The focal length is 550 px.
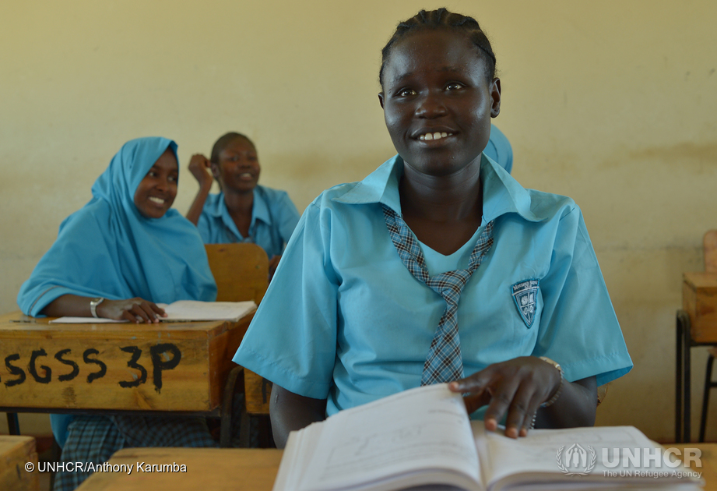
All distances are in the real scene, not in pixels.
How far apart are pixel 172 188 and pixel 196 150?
98 centimetres

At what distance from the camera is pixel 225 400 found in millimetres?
1523

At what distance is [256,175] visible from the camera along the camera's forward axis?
3.02m

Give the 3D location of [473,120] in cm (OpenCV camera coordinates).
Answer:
(20, -21, 93)

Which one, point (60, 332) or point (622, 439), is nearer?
point (622, 439)

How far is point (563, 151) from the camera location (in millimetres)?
2787

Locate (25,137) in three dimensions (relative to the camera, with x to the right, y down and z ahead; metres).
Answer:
(-1.87, -0.60, 3.06)

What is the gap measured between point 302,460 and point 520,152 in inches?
99.7

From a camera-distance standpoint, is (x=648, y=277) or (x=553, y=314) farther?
(x=648, y=277)

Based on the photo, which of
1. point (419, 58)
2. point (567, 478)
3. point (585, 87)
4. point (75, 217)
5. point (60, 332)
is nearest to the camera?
point (567, 478)

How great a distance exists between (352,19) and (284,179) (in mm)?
928

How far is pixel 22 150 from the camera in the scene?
3062 mm

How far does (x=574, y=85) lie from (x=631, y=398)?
1.62m

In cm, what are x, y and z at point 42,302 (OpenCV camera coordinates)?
(-98, 18, 170)

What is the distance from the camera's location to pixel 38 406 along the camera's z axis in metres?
1.51

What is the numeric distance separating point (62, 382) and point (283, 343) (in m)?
0.90

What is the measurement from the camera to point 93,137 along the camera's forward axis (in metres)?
3.06

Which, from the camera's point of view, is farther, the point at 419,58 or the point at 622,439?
the point at 419,58

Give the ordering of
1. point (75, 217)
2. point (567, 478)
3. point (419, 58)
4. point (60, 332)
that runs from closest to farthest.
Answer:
1. point (567, 478)
2. point (419, 58)
3. point (60, 332)
4. point (75, 217)

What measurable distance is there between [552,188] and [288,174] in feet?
4.64

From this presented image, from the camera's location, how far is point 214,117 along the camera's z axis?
3031 mm

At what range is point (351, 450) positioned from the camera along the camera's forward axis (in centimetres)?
55

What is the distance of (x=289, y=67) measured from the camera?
295cm
